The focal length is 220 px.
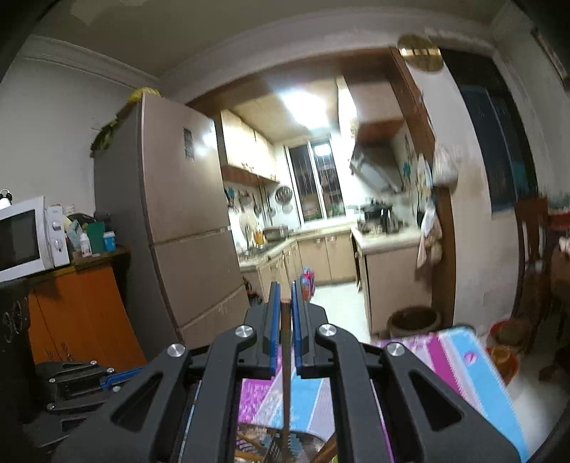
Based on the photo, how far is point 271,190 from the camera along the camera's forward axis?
11.361ft

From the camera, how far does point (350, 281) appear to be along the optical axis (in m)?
2.966

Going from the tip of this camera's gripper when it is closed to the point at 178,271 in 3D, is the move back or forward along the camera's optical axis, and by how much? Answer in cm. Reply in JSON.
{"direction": "forward", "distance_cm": 68.9}

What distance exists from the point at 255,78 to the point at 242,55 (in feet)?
0.969

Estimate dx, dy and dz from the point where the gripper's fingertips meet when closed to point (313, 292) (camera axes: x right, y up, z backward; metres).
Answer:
(0.360, -0.739, -2.757)

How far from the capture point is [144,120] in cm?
68.5

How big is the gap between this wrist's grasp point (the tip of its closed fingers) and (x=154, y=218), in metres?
0.803

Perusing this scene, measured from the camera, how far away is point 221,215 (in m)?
1.176

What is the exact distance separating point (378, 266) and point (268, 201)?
7.866 feet

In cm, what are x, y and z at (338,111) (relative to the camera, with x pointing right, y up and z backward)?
(67.5, 160.3, -244.5)

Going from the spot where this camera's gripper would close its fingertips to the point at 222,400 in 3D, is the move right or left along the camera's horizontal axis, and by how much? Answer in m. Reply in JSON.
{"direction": "left", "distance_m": 0.019}

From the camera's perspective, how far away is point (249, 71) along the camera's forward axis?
3.919 ft

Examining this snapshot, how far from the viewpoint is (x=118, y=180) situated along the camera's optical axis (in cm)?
78.6

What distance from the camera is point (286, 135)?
3155 mm

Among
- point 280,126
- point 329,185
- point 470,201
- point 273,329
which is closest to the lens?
point 273,329

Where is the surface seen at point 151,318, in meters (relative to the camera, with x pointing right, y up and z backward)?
(-0.617, -0.377, -0.808)

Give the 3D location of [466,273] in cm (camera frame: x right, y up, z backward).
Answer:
(114.2, -24.1, -102.4)

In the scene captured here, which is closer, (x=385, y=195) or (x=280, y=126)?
(x=385, y=195)

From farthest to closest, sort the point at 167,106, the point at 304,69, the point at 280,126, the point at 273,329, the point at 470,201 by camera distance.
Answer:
1. the point at 280,126
2. the point at 304,69
3. the point at 470,201
4. the point at 167,106
5. the point at 273,329

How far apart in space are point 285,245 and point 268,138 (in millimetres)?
1735

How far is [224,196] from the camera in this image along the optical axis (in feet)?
4.044

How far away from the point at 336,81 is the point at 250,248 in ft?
7.007

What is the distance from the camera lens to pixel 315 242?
9.869 feet

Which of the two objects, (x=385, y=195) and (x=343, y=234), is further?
(x=343, y=234)

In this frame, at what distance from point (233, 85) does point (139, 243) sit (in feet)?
3.990

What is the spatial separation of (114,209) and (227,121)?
150.0 centimetres

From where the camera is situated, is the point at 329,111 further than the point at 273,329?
Yes
